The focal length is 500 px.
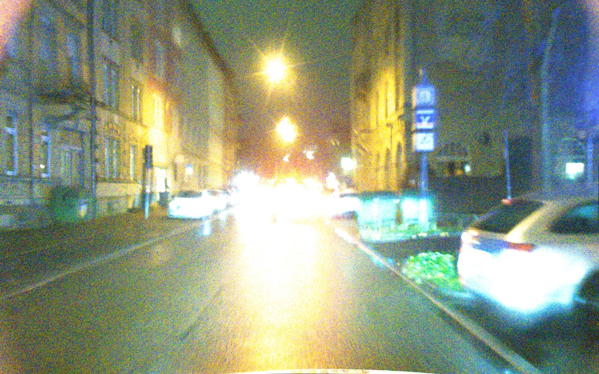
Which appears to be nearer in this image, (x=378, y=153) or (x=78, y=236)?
(x=78, y=236)

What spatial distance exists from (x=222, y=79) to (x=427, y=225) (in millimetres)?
53910

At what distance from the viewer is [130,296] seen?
739 centimetres

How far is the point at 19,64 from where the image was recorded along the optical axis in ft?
54.2

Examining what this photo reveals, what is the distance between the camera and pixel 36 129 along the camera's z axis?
1793cm

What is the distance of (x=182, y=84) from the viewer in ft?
136

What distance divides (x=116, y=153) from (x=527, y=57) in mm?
22500

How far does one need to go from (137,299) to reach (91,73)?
18.3m

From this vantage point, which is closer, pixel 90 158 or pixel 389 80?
pixel 90 158

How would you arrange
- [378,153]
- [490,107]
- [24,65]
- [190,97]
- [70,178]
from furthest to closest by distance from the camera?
[190,97] → [378,153] → [490,107] → [70,178] → [24,65]

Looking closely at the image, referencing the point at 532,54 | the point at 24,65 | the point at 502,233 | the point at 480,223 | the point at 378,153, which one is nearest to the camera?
the point at 502,233

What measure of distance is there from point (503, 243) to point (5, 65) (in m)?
14.0

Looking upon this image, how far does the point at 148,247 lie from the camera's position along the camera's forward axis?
13396mm

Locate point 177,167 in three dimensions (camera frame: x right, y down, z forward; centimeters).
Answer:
(-1010, -122, 4013)

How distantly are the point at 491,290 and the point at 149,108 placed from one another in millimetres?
29478

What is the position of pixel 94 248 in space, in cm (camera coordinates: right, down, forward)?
(-539, 157, 1290)

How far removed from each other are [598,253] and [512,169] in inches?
868

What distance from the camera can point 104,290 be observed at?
7.70m

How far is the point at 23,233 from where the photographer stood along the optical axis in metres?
16.1

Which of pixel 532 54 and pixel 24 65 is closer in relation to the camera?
pixel 532 54

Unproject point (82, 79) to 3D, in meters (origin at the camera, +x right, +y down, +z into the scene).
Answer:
(-9.66, -4.35, 21.91)

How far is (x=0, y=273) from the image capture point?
9243 millimetres

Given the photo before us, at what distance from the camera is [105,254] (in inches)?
469
